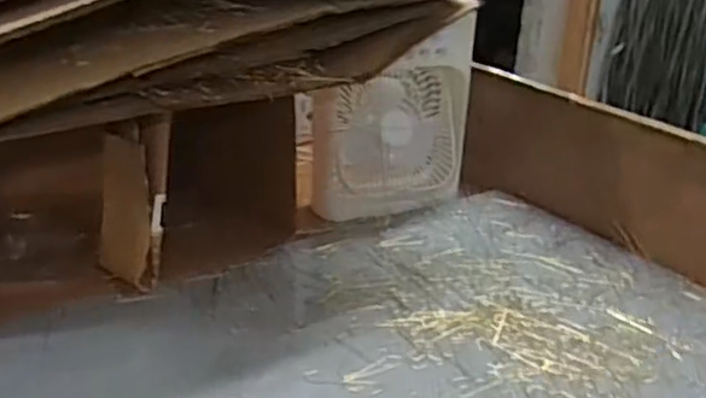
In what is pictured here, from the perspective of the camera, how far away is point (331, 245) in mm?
825

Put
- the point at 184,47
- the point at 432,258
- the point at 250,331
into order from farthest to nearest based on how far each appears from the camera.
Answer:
1. the point at 432,258
2. the point at 250,331
3. the point at 184,47

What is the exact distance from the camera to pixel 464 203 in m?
0.946

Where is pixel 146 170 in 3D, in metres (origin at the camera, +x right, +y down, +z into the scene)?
(-0.183, -0.025, 0.666)

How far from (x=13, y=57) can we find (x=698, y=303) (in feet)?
2.129

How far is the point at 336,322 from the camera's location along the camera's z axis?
666 millimetres

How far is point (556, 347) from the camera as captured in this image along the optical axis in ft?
2.115

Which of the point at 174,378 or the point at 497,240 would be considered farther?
the point at 497,240

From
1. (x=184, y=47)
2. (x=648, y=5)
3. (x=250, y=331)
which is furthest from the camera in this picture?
(x=648, y=5)

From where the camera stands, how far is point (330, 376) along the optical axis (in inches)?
23.35

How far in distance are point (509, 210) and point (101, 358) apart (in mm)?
527

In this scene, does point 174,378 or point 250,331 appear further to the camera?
point 250,331

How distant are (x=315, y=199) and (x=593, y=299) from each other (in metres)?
0.370

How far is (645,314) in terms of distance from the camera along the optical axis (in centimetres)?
71.0

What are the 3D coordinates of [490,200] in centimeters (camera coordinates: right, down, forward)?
(17.7, 0.2, 95.4)

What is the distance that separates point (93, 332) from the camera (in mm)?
634

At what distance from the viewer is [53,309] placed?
66.7 centimetres

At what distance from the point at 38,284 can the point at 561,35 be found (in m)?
1.427

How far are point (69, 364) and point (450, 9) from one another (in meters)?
0.479

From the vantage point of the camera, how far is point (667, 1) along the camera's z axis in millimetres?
1668

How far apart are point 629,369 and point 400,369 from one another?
19.6 centimetres

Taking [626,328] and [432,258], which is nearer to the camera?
[626,328]

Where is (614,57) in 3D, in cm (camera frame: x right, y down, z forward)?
(61.7, -33.4, 174.4)
